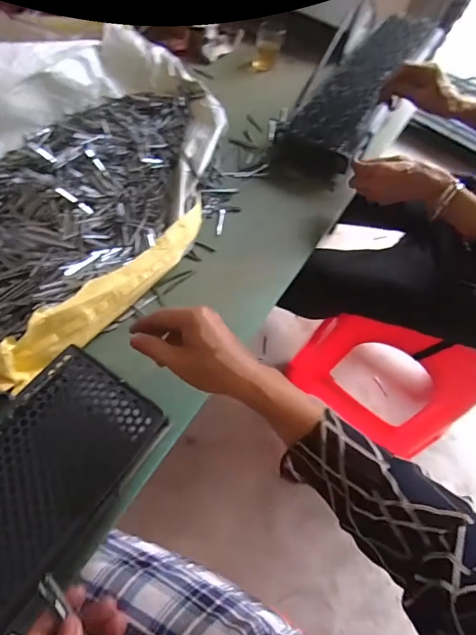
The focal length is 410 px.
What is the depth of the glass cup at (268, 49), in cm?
100.0
